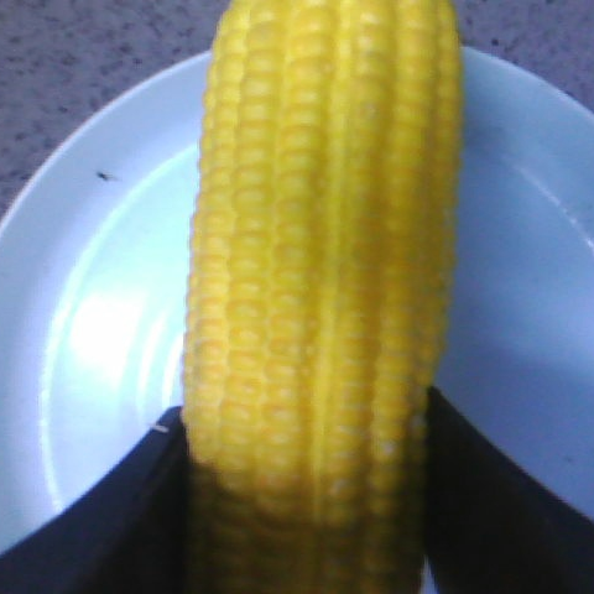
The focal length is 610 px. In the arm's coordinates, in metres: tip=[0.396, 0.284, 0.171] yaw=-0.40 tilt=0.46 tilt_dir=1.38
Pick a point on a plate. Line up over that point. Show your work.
Plate: at (568, 368)
Spot straight below the gripper: (312, 449)
Offset right in the image ≈ 0.061 m
Offset up in the image ≈ 0.013 m
Image right, in the arm's axes = (cos(yaw), sin(yaw)) = (cos(-0.40), sin(-0.40)) = (0.921, -0.389)
Image up, in the arm's axes = (-sin(yaw), cos(yaw)) = (0.389, 0.921)
Move = offset right · image right + offset up · image up = 0.061 · (0.921, -0.389) + 0.013 · (0.389, 0.921) = (0.061, -0.012) m
Goal = tip + move = (0.396, 0.284) + (0.061, -0.012) = (0.457, 0.272) m
Length of the move = √(0.061² + (-0.012)²) = 0.062 m
Lined up before the move (within 0.02 m)? 0.062 ≥ 0.02, so no
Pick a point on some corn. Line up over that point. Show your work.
Corn: at (323, 234)
Spot straight below the gripper: (312, 449)
Offset right in the image ≈ 0.005 m
Offset up in the image ≈ 0.037 m
Image right, in the arm's axes = (cos(yaw), sin(yaw)) = (cos(-0.40), sin(-0.40)) = (0.921, -0.389)
Image up, in the arm's axes = (-sin(yaw), cos(yaw)) = (0.389, 0.921)
Move = offset right · image right + offset up · image up = 0.005 · (0.921, -0.389) + 0.037 · (0.389, 0.921) = (0.019, 0.032) m
Goal = tip + move = (0.396, 0.284) + (0.019, 0.032) = (0.415, 0.316) m
Length of the move = √(0.019² + 0.032²) = 0.037 m
Lined up before the move (within 0.02 m)? 0.037 ≥ 0.02, so no
